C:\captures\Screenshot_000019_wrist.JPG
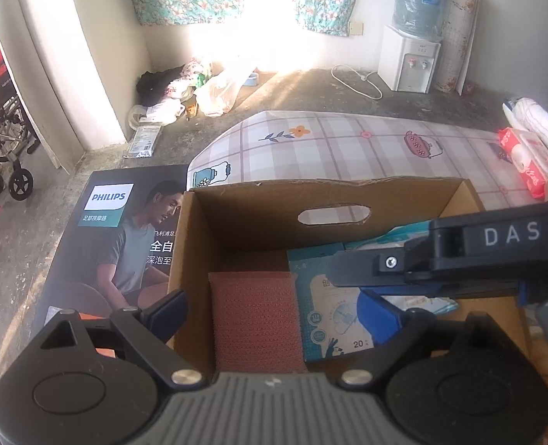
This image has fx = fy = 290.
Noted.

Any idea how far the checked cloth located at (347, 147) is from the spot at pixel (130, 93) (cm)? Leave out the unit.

137.1

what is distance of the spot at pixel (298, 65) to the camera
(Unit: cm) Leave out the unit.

159.5

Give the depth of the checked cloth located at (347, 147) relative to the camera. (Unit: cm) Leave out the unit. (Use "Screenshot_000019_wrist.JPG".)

46.4

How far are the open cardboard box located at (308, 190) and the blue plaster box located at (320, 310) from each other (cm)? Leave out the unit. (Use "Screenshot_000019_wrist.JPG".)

12.0

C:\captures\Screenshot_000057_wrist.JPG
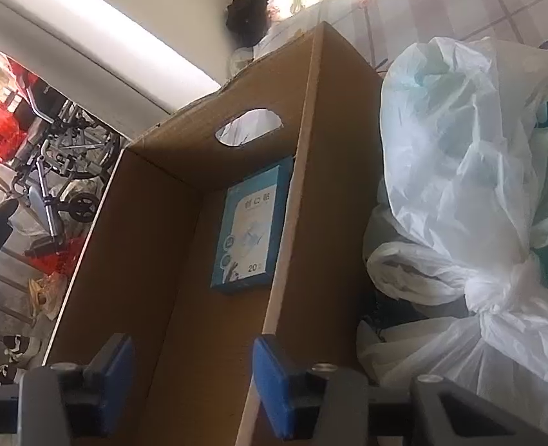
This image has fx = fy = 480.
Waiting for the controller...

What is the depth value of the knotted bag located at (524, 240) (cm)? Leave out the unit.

18.1

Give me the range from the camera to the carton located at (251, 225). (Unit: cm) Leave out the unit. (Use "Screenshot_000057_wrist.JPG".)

45.3

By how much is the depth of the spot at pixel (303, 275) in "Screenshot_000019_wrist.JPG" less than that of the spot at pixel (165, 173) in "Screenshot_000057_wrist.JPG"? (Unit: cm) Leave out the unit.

23.1

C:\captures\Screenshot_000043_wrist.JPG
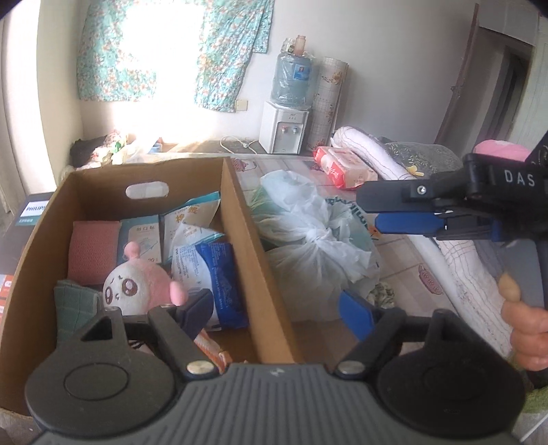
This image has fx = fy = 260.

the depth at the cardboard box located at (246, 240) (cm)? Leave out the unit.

27.9

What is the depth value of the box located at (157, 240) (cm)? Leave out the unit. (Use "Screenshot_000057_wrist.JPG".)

50.8

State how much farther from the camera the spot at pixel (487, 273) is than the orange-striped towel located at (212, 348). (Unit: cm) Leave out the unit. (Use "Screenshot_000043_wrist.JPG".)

16.1

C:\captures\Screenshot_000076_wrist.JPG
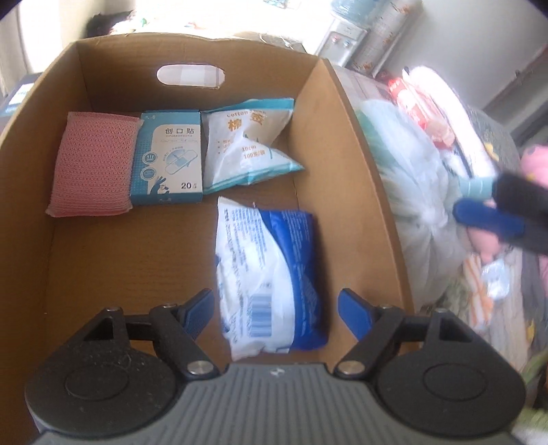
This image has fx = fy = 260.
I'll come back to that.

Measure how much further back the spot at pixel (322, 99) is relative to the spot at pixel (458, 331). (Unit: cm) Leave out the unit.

15.6

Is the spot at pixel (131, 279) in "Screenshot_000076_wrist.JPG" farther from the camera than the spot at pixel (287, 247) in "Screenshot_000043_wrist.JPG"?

no

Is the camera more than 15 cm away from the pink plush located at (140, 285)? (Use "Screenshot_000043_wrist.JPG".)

yes

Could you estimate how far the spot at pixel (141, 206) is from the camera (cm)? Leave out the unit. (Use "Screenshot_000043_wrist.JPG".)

40.5

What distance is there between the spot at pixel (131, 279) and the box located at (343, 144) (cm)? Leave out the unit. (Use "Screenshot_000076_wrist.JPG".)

21.9

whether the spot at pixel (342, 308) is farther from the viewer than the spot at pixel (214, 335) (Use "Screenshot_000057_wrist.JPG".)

no

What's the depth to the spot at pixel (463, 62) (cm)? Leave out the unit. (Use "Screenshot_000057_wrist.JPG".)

23.4

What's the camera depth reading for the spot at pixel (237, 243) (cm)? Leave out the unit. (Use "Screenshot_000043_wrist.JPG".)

32.0

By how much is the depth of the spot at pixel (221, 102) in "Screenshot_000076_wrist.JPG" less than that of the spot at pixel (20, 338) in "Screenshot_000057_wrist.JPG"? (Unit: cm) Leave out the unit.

180.6

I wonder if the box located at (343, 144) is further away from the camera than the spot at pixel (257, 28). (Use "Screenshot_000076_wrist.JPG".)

no

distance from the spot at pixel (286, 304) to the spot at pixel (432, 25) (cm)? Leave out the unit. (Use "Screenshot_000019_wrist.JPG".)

166.9

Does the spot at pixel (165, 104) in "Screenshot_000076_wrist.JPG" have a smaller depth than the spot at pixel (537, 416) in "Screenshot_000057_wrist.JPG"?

no

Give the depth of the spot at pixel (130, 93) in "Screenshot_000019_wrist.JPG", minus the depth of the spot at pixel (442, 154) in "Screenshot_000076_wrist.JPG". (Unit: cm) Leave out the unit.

85.6

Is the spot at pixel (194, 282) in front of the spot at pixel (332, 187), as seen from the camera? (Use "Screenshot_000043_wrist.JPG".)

yes

